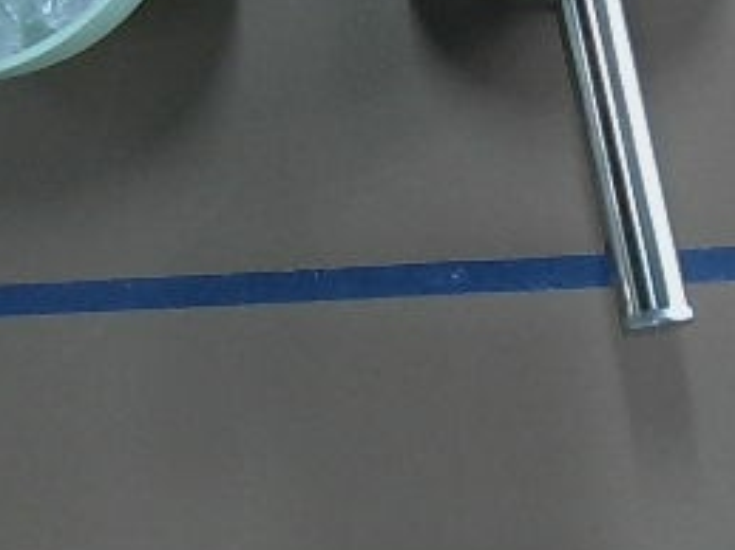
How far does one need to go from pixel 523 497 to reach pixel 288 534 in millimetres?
72

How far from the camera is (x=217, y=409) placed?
0.410 m

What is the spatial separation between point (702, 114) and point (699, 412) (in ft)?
0.288

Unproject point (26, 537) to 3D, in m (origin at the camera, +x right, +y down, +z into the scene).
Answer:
(-0.104, 0.081, 0.422)

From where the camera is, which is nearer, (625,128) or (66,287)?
(625,128)

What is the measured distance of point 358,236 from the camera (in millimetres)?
402

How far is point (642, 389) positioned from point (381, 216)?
0.094 meters

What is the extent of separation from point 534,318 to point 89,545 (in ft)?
0.504

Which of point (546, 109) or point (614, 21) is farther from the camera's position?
point (546, 109)

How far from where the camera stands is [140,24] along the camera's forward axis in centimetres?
42.2

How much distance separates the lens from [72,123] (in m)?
0.425

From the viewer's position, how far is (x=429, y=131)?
39.8cm

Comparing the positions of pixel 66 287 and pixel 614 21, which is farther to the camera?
pixel 66 287

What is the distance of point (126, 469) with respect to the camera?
1.363 ft

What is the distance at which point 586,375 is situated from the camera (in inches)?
15.12

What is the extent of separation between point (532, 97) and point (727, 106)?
0.192 ft

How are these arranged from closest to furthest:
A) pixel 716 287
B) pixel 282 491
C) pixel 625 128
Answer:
1. pixel 625 128
2. pixel 716 287
3. pixel 282 491

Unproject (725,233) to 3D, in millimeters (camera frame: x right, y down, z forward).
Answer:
(105, -12, 376)

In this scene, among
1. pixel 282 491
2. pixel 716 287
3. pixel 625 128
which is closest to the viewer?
pixel 625 128

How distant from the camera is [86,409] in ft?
1.376

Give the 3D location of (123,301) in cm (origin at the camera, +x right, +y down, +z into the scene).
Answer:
(-7.5, 0.8, 41.8)

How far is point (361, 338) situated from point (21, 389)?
0.109 meters

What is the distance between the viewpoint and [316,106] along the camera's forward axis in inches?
16.02
